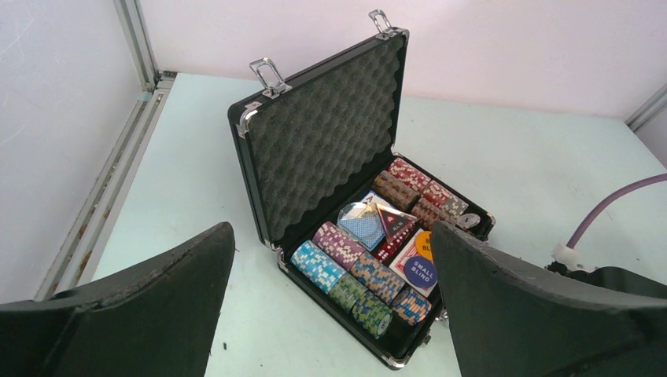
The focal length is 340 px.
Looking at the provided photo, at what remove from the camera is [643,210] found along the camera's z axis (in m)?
0.667

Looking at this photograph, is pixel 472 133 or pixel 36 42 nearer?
pixel 36 42

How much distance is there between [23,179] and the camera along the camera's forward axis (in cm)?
40.9

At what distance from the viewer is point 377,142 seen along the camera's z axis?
564 millimetres

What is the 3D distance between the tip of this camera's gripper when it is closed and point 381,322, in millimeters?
303

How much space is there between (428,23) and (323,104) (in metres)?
0.394

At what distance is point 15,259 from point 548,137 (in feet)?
3.198

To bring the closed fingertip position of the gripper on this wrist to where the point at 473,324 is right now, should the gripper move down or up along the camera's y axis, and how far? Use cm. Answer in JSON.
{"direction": "down", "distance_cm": 2.4}

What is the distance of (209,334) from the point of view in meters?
0.121

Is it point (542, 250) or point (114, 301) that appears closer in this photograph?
point (114, 301)

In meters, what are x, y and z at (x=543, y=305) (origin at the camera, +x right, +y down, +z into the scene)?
(0.043, 0.024, 0.070)

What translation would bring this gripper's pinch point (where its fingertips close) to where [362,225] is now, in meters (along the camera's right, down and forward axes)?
(0.041, 0.035, 0.351)

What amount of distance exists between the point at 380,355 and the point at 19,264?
0.455 metres

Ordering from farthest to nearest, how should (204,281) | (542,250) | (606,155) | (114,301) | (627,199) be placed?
(606,155) > (627,199) > (542,250) > (204,281) > (114,301)

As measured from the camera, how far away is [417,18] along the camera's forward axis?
65.0 cm

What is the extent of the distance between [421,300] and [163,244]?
356 mm

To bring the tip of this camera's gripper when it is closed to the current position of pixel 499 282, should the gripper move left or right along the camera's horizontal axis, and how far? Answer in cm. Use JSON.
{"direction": "right", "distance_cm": 4.4}

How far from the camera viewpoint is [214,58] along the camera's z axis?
699 mm

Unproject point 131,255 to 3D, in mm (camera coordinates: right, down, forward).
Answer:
(-274, 89, 451)

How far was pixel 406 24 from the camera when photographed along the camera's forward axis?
0.660 meters

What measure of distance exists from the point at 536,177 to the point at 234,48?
2.174 ft

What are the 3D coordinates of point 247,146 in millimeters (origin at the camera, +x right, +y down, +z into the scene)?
(-85, -42, 328)

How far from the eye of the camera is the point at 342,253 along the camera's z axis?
0.455 meters

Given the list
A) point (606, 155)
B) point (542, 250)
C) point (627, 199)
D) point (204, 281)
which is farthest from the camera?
point (606, 155)

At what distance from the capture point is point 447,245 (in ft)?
0.422

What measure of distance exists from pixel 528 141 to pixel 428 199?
0.367 m

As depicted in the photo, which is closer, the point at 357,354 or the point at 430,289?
the point at 357,354
